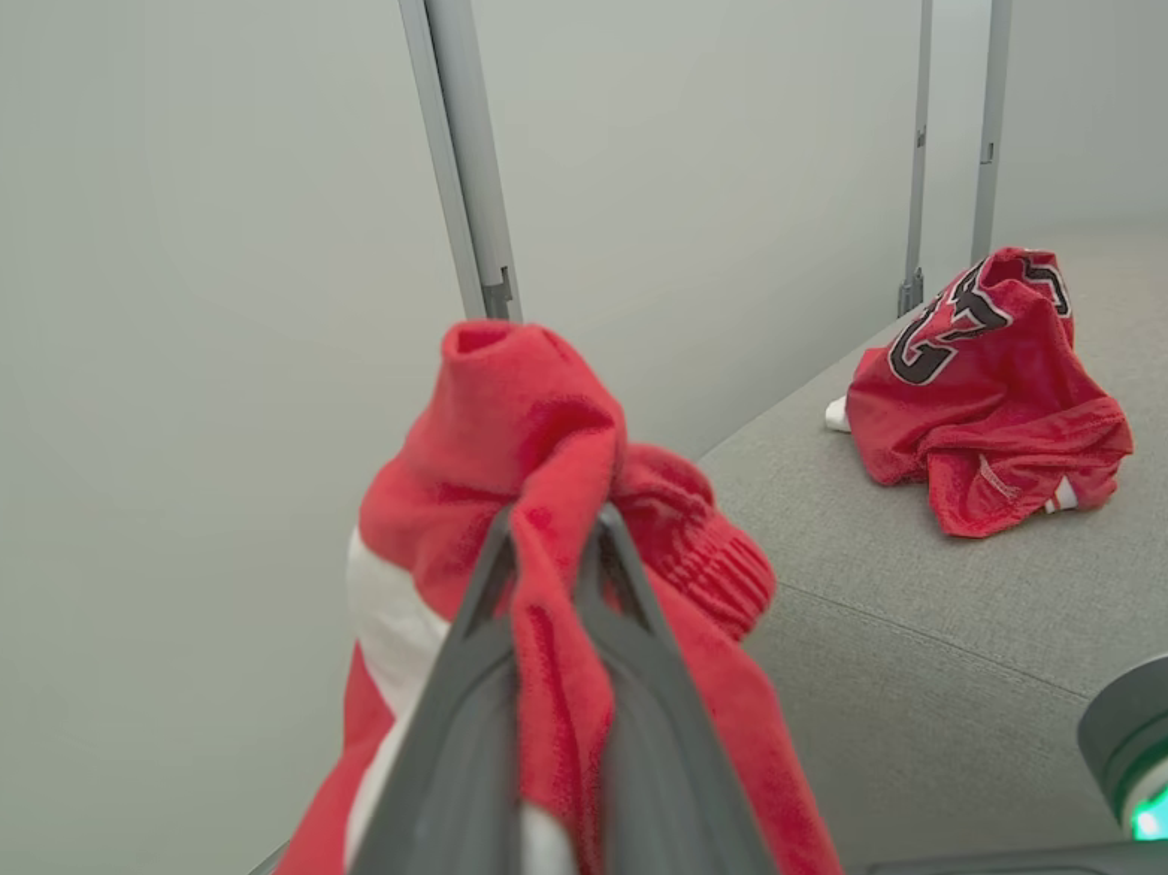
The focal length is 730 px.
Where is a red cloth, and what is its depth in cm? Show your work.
Location: (985, 414)
Edge pixels: (862, 459), (1081, 363)
Size in the image = √((1081 − 862)² + (459 − 363)²) = 239 px
Physical size ≈ 14.7 cm
Distance from the camera = focal length × physical size ÷ size in the image = 730 × 14.7 ÷ 239 = 44.9 cm
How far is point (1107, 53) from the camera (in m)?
1.069
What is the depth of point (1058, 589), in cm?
41.0
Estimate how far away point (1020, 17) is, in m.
1.140
